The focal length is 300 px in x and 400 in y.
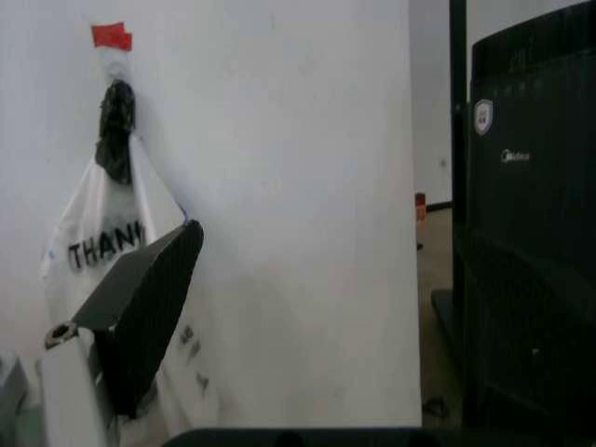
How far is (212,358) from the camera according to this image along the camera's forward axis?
564 mm

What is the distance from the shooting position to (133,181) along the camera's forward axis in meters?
0.458

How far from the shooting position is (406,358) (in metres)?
0.623

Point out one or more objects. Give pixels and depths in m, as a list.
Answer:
- black cabinet (531,224): 0.470 m

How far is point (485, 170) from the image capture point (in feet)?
1.717

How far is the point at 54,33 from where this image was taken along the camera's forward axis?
473mm

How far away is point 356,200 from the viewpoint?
57.4 cm

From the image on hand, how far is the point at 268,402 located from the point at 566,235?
53.4 centimetres

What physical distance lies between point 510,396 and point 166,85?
721mm

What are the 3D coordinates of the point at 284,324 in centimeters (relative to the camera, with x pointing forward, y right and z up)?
(57.8, -2.1, -14.1)

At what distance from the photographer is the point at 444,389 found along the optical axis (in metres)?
0.797

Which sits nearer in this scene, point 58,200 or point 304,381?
point 58,200

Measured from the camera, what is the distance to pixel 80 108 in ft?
1.606

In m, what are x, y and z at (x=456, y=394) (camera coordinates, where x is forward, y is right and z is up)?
(0.787, 0.421, -0.331)

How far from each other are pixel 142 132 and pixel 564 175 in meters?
0.650

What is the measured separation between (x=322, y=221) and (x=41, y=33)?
509 mm

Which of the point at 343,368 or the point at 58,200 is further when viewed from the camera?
the point at 343,368
